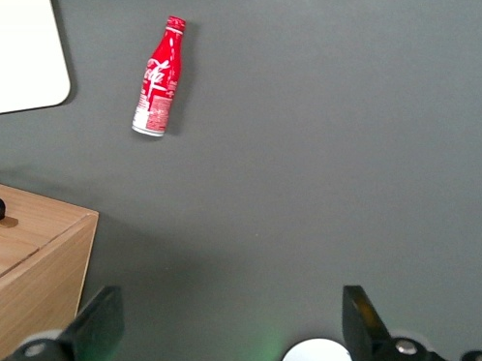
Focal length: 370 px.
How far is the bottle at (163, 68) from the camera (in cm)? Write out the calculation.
Physical size ~ 18.6 cm
Edges: (146, 134), (177, 17)
Size in the image = sqrt((177 - 146)**2 + (134 - 17)**2) = 121 px
Distance = focal length * physical size / size in the image = 370 * 18.6 / 121 = 56.9 cm
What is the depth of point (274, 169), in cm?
63.9
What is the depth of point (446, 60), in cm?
59.8
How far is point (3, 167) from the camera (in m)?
0.64
